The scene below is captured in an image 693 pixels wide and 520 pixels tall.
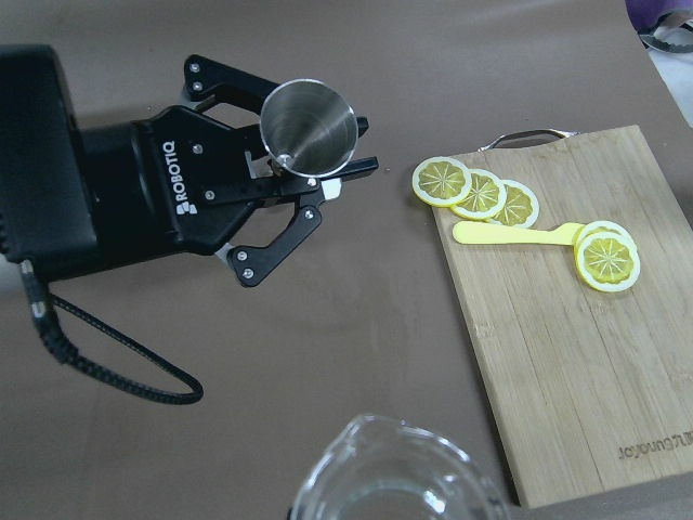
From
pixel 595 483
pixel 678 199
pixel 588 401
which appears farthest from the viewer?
pixel 678 199

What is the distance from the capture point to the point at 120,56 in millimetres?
591

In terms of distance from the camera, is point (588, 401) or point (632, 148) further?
point (632, 148)

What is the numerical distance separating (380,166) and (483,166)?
0.347 feet

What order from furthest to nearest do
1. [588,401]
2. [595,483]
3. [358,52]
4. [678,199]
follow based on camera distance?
[358,52], [678,199], [588,401], [595,483]

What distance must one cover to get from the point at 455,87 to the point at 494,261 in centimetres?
22.6

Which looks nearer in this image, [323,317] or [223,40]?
[323,317]

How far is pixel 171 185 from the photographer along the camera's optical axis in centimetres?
22.9

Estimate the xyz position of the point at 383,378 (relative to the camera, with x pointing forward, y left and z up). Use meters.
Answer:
(0.441, -0.032, -0.106)

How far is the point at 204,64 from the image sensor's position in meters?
0.254

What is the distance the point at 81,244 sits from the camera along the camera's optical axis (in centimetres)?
19.0

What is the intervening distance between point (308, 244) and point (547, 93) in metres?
0.328

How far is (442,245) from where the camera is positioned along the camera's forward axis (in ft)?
1.621

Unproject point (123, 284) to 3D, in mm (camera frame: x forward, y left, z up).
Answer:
(476, 213, -25)

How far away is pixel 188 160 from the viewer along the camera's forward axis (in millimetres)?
235

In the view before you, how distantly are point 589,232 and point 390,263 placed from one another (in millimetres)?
188

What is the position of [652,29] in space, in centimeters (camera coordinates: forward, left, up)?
(71.4, -43.7, 32.8)

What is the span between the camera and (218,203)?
234 mm

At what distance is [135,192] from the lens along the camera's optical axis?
0.218 metres

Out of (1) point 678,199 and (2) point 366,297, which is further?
(1) point 678,199

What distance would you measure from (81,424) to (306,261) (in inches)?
9.43

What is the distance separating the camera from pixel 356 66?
1.926ft

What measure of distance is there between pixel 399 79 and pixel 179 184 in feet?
1.355
